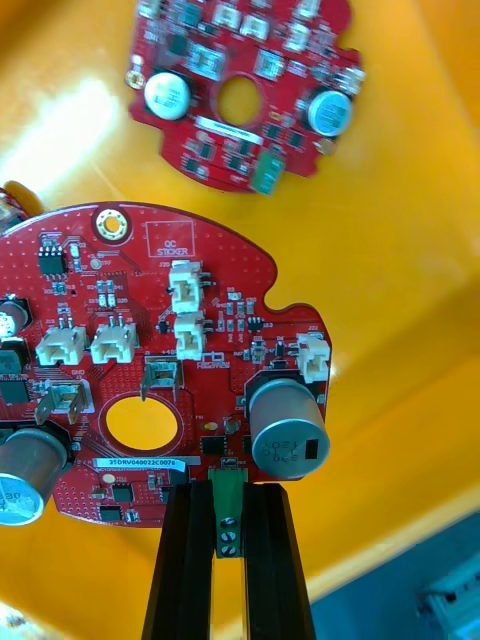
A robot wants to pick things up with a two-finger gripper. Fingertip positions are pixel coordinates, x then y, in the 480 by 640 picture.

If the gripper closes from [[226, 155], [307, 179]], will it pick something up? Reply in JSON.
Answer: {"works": true}

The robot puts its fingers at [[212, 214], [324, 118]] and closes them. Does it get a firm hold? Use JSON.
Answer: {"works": false, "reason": "blocked"}

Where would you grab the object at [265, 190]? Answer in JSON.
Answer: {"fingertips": [[234, 155], [296, 185]]}

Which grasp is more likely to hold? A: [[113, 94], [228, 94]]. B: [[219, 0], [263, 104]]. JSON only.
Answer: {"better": "A", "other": "misses"}

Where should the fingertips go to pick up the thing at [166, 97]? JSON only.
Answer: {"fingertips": [[147, 43], [193, 139]]}

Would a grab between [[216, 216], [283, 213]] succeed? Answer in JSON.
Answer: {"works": false, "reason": "misses"}

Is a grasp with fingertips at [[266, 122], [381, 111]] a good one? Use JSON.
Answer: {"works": true}

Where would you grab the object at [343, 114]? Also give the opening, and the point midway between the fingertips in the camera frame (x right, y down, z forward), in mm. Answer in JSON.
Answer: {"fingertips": [[303, 154], [346, 59]], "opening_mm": 38, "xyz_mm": [38, -82, 160]}

